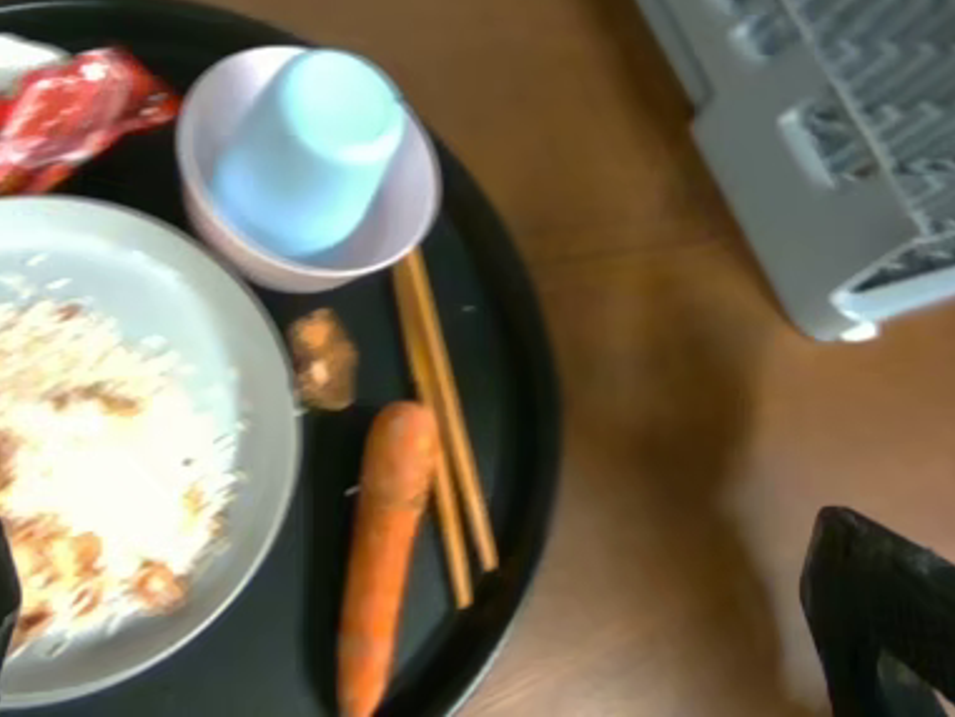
**Question:** Which side of the red wrapper, right or left in the image, would need padding to protect it from a sideways knock against the pale blue cup?
[1] right [2] left
**Answer:** [1] right

**Question:** To push the red wrapper aside, should the gripper travel along the right or left part of the frame?
[1] left [2] right
**Answer:** [1] left

**Question:** To push the pale blue cup off the nearer of the photo's left and right edges, which side of it do I poke, right or left?
[1] right [2] left
**Answer:** [1] right

**Question:** Using the usual image convention with the origin at the top-left corner, which has a smaller row index: the carrot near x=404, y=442 or the pale blue cup?
[1] the pale blue cup [2] the carrot
**Answer:** [1] the pale blue cup

**Question:** If you read the image row by row starting at the bottom edge, which of the red wrapper or the carrot comes up first?
[1] the red wrapper [2] the carrot
**Answer:** [2] the carrot

